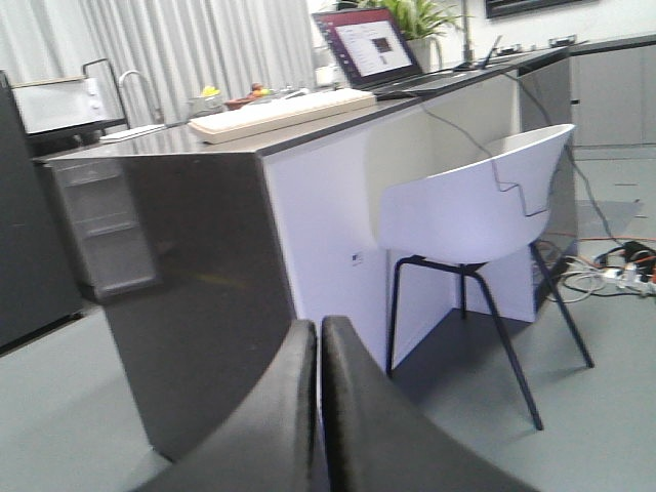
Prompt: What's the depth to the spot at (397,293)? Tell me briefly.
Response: It's about 1.66 metres away.

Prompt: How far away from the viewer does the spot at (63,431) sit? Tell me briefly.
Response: Estimated at 1.77 metres.

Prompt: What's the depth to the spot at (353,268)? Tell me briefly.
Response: Roughly 1.54 metres from the viewpoint.

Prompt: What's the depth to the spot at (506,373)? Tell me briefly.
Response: That's 1.65 metres.

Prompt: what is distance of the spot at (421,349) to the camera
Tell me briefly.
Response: 1.87 metres.

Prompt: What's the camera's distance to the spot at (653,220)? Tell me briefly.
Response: 2.58 metres or so.

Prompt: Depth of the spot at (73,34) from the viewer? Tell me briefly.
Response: 3.27 metres, roughly.

